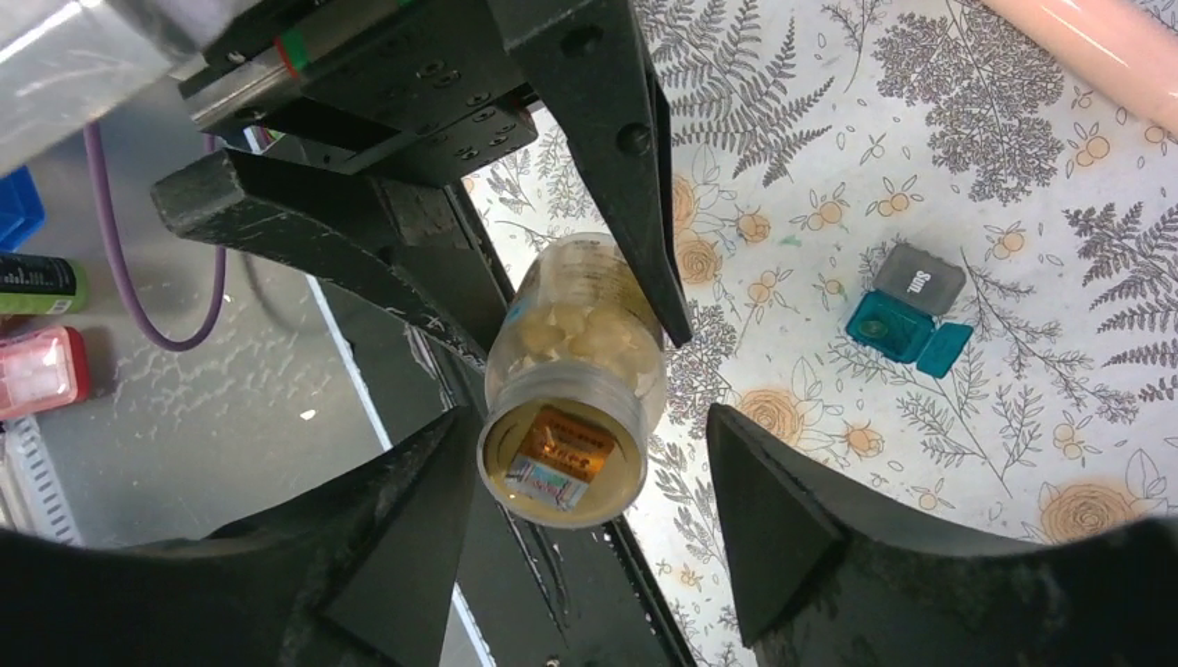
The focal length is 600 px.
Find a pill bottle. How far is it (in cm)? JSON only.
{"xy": [574, 361], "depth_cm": 14.1}
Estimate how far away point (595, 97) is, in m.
0.118
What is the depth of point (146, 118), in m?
0.498
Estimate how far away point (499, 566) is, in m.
0.413
